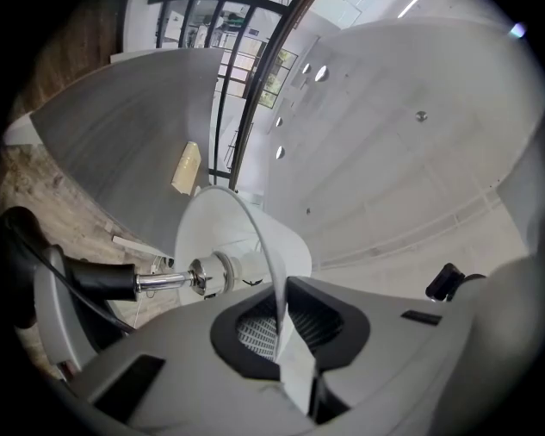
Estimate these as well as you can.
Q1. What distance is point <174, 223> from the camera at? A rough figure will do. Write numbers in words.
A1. sixty centimetres

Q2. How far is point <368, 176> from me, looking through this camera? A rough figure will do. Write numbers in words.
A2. two hundred thirteen centimetres

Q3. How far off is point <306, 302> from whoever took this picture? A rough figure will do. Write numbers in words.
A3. eight centimetres

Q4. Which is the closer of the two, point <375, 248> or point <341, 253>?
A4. point <375, 248>

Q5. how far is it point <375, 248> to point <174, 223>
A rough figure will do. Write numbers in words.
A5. two hundred seventy-three centimetres

